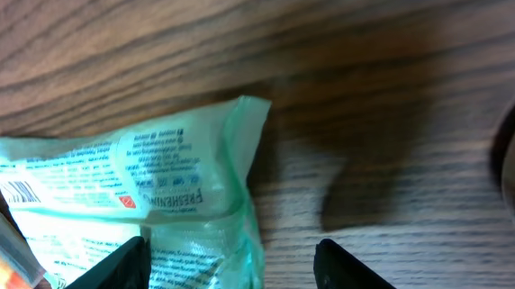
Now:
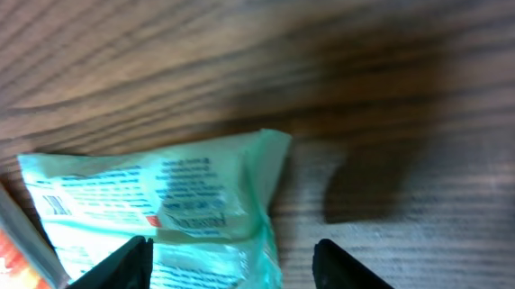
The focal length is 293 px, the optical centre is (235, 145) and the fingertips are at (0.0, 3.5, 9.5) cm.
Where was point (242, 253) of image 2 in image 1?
[221, 231]
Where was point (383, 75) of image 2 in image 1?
[365, 36]
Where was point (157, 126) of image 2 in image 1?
[129, 103]
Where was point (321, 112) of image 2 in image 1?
[302, 80]
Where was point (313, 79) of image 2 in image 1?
[291, 44]
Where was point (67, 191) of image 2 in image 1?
[34, 174]
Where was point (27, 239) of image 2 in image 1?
out of view
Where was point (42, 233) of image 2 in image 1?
[14, 224]
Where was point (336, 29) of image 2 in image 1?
out of view
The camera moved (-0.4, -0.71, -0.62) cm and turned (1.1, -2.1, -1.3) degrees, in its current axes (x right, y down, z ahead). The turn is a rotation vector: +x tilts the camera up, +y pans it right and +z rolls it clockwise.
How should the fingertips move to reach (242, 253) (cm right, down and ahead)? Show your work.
Match in image 1: (221, 231)
Lens distortion: small
With the camera's turn undone = (221, 231) rotated by (-1.1, 2.1, 1.3) degrees = (230, 237)
Disparity in y = 237 − 253 = -16 px
Pixels from centre = 237 − 145 = 92 px
Depth = (focal length × move down − pixels from centre × move ahead) / disparity = (293 × (-0.71) − 92 × (-0.62)) / (-16) = (-208.03 − (-57.04)) / (-16) = -150.99 / (-16) = 9.4 cm
Right of the camera = (x − centre x) × depth / focal length = (242 − 235) × 9.4 / 293 = 0.2 cm
Down from the camera = (y − centre y) × depth / focal length = (253 − 145) × 9.4 / 293 = 3.5 cm
Offset = (right, down, depth) − fingertips = (0.2, 3.5, 9.4) − (0.0, 3.5, 9.5) = (0.2, 0.0, -0.1) cm
Between the fingers? yes
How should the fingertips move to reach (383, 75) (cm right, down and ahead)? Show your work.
Match in image 1: (365, 36)
Lens distortion: small
With the camera's turn undone = (365, 36) rotated by (-1.1, 2.1, 1.3) degrees = (380, 44)
Disparity in y = 44 − 75 = -31 px
Pixels from centre = 44 − 145 = -101 px
Depth = (focal length × move down − pixels from centre × move ahead) / disparity = (293 × (-0.71) − (-101) × (-0.62)) / (-31) = (-208.03 − 62.62) / (-31) = -270.65 / (-31) = 8.7 cm
Right of the camera = (x − centre x) × depth / focal length = (383 − 235) × 8.7 / 293 = 4.4 cm
Down from the camera = (y − centre y) × depth / focal length = (75 − 145) × 8.7 / 293 = -2.1 cm
Offset = (right, down, depth) − fingertips = (4.4, -2.1, 8.7) − (0.0, 3.5, 9.5) = (4.4, -5.6, -0.8) cm
Between the fingers? no
